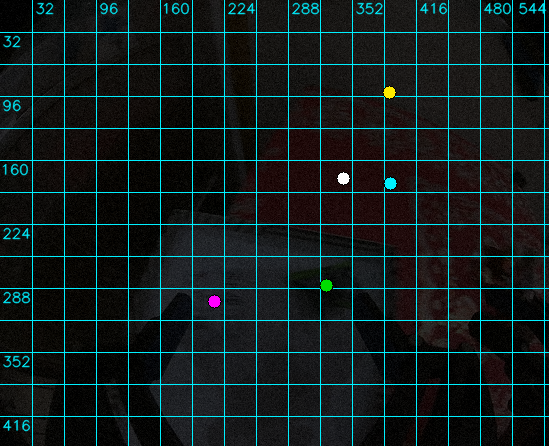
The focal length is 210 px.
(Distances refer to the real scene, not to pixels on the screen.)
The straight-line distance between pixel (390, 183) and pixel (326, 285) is 20 cm.
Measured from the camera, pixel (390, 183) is 26 cm away.
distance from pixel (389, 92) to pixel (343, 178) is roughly 42 cm
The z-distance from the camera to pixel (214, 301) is 17 cm.
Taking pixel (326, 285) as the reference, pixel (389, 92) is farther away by 25 cm.
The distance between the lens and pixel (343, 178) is 27 cm.
